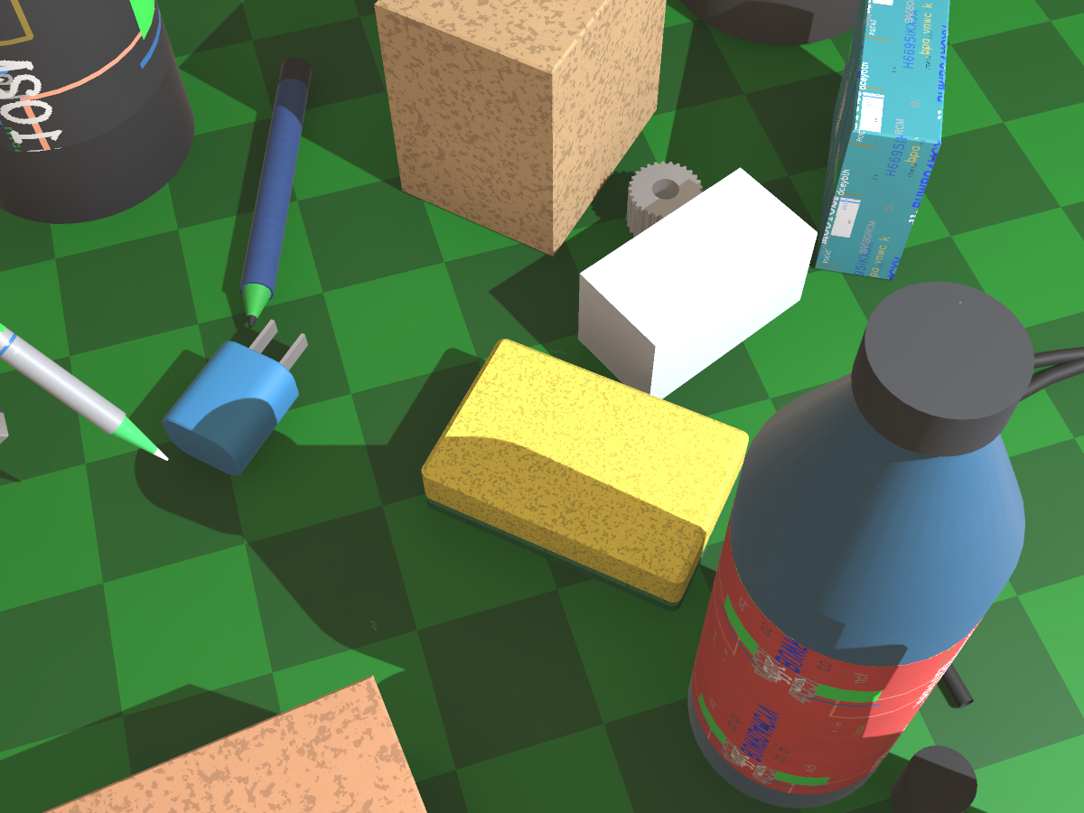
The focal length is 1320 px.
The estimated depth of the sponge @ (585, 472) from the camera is 415 millimetres.
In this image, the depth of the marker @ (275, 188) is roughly 495 millimetres.
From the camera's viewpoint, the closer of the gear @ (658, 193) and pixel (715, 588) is pixel (715, 588).
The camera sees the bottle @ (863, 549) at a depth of 260 millimetres.
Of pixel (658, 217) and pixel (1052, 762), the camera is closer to pixel (1052, 762).
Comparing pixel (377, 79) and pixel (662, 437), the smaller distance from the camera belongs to pixel (662, 437).
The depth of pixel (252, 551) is 429 millimetres.
